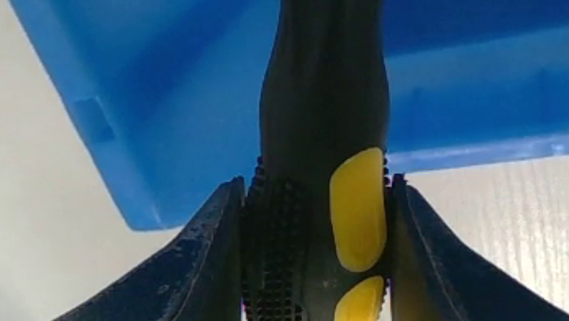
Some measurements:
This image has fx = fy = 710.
What distance separates the screwdriver at pixel <323, 100> from the camera (millimeters)?
approx. 113 millimeters
What depth would a depth sensor at the camera report for pixel <86, 122> (millimeters)?
approx. 159 millimeters
Judge whether pixel <396, 256> lies more than 200 millimeters away from the camera.
nope
Which of these two is further from the camera: pixel <128, 15>, pixel <379, 10>?
pixel <128, 15>
